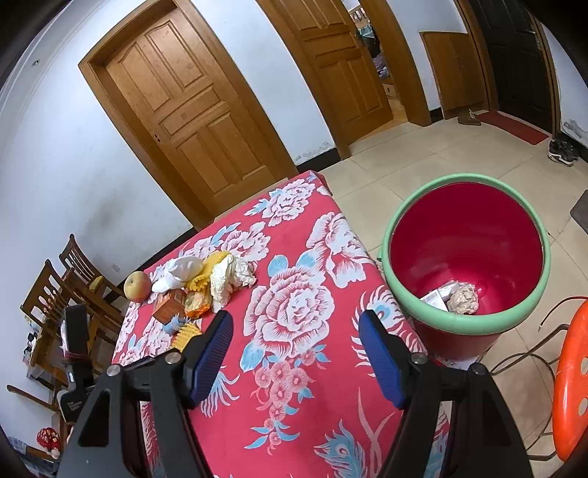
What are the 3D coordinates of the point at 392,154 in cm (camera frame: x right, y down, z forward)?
(71.1, -73.6, 141.3)

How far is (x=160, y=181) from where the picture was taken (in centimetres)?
146.2

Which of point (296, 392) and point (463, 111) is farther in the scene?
point (463, 111)

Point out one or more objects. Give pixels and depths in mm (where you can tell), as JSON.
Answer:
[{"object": "red bin", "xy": [467, 324], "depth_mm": 155}, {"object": "orange stool", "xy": [573, 382]}]

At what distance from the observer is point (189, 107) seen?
1331 millimetres

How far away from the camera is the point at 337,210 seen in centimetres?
32.7

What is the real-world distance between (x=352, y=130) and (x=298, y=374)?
206.7 centimetres

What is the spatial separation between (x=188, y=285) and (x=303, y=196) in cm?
24.8

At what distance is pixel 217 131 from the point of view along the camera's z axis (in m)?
1.515

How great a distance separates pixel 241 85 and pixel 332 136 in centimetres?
77.0

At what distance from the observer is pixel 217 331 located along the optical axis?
3.79 inches

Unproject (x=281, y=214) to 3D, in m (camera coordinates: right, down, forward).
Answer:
(-0.023, -0.072, 0.390)

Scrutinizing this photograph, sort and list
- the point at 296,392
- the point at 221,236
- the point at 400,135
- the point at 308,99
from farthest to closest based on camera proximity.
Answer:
the point at 400,135
the point at 308,99
the point at 221,236
the point at 296,392

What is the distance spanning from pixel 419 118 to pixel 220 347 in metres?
2.245

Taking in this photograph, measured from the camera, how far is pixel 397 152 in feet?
4.595

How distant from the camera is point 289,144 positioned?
1.517 metres

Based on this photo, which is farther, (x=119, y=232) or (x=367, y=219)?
(x=119, y=232)

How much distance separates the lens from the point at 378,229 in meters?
1.023
